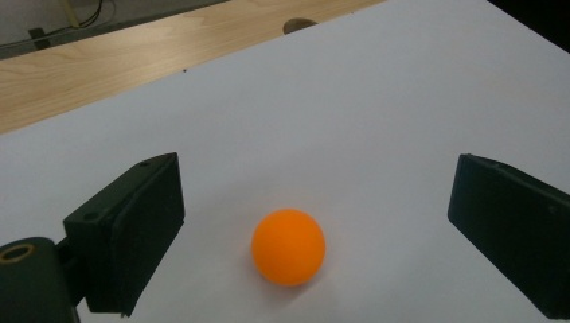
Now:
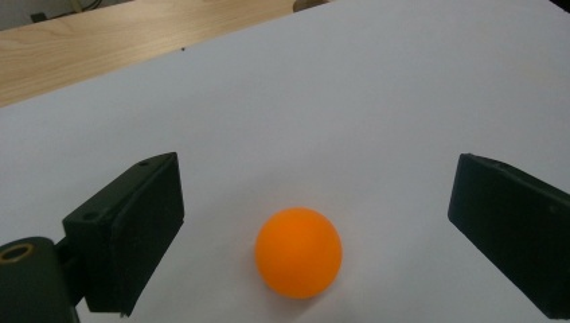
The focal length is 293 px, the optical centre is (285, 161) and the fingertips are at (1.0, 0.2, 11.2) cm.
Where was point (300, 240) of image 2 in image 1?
[290, 237]
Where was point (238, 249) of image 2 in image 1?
[236, 248]
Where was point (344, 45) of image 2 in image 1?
[332, 62]
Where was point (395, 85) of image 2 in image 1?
[379, 97]
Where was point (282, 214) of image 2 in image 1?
[274, 215]
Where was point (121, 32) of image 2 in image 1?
[128, 55]
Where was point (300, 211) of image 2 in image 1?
[289, 212]
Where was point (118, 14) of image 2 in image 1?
[125, 37]
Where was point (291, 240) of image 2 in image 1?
[281, 237]
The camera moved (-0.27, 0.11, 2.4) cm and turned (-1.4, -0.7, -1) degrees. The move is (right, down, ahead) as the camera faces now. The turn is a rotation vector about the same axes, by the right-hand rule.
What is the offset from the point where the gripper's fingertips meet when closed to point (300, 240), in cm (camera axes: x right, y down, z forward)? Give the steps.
In image 1: (290, 237)
Lens distortion: small, but the point shifts too little to triangulate reliably
Estimated depth ≈ 12.4 cm
Right of the camera = (x − centre x) × depth ÷ focal length = (300 − 285) × 12.4 ÷ 293 = 0.6 cm
Down from the camera = (y − centre y) × depth ÷ focal length = (240 − 161) × 12.4 ÷ 293 = 3.3 cm
Offset = (right, down, depth) − fingertips = (0.6, 3.3, 12.4) − (1.0, 0.2, 11.2) = (-0.4, 3.1, 1.2) cm
Between the fingers? no
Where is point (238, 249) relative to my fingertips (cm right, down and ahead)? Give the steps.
In image 1: (236, 248)
Lens distortion: small
With the camera's turn undone = (236, 248) rotated by (1.4, 0.7, 1) degrees = (239, 239)
Shift in y = 239 − 249 = -10 px
Pixels from centre = 239 − 161 = 78 px
Depth = (focal length × move down − pixels from centre × move ahead) ÷ shift = (293 × 0.11 − 78 × 2.4) ÷ (-10) = (32.23 − 187.2) ÷ (-10) = -154.97 ÷ (-10) = 15.5 cm
Right of the camera = (x − centre x) × depth ÷ focal length = (238 − 285) × 15.5 ÷ 293 = -2.5 cm
Down from the camera = (y − centre y) × depth ÷ focal length = (249 − 161) × 15.5 ÷ 293 = 4.7 cm
Offset = (right, down, depth) − fingertips = (-2.5, 4.7, 15.5) − (1.0, 0.2, 11.2) = (-3.5, 4.5, 4.3) cm
Between the fingers? no
